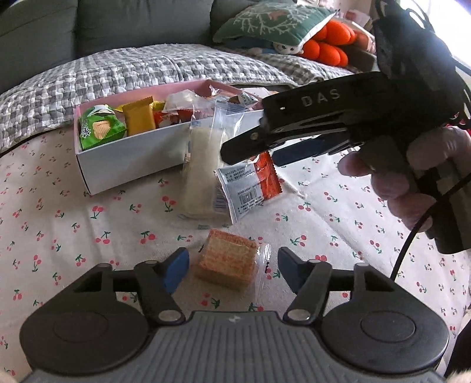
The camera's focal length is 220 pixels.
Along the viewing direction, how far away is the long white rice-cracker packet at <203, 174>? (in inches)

7.4 inches

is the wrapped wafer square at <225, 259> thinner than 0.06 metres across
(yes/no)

yes

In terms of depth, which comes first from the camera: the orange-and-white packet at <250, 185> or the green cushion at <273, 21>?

the orange-and-white packet

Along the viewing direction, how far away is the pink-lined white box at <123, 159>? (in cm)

18.1 centimetres

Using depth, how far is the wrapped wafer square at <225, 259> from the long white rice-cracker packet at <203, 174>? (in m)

0.080 metres

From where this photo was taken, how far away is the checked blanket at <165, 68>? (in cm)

36.6 centimetres

